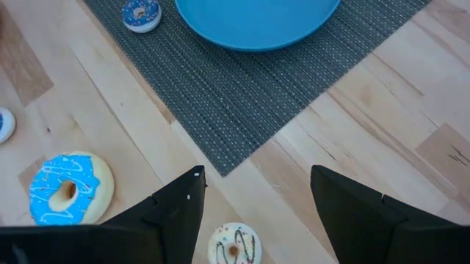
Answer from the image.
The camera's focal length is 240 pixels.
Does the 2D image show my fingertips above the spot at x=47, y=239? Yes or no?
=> yes
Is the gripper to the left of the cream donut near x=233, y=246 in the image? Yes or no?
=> no
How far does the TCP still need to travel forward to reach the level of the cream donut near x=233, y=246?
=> roughly 0.077 m
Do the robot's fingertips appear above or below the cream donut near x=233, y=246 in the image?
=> above
